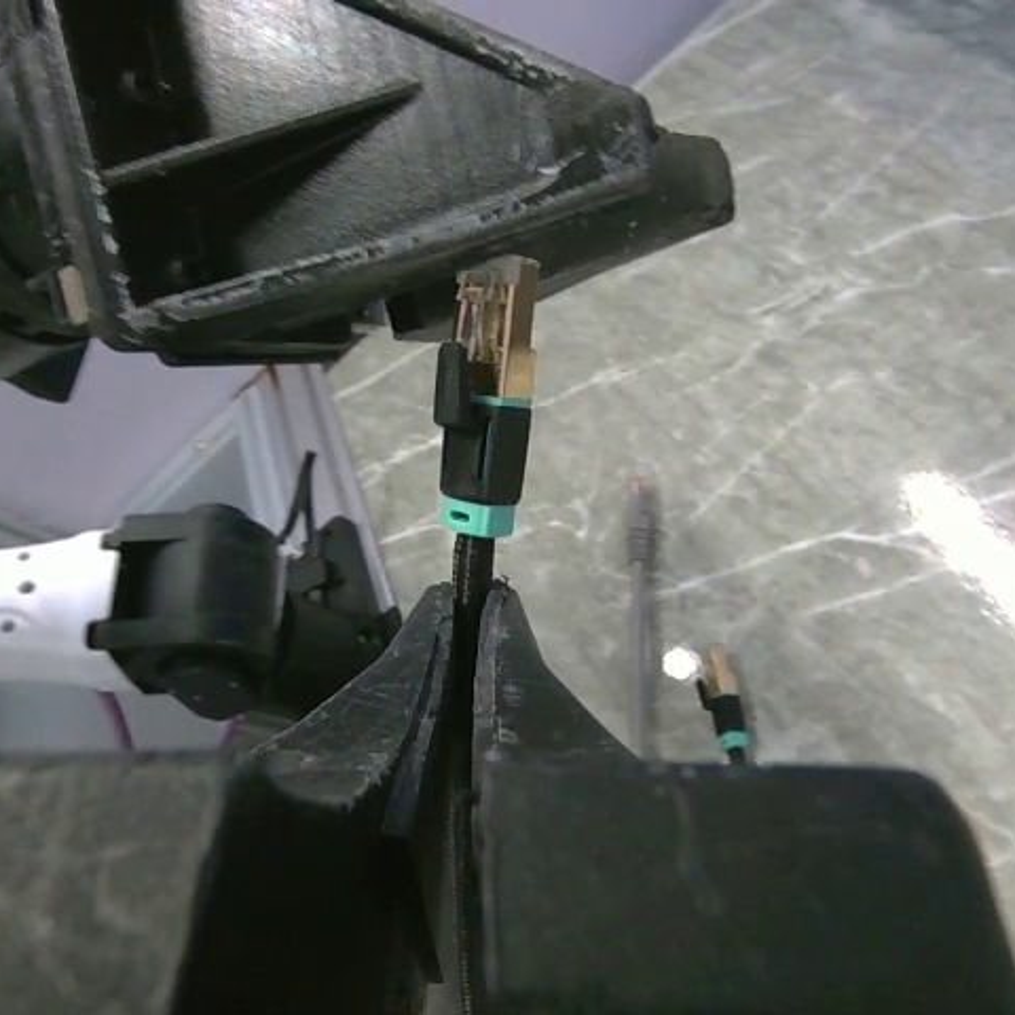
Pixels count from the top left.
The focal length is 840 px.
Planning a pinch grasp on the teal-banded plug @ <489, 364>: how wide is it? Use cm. About 1.4 cm.
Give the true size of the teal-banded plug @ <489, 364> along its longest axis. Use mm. About 42 mm.
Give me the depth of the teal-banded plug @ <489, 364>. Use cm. About 12.5 cm.
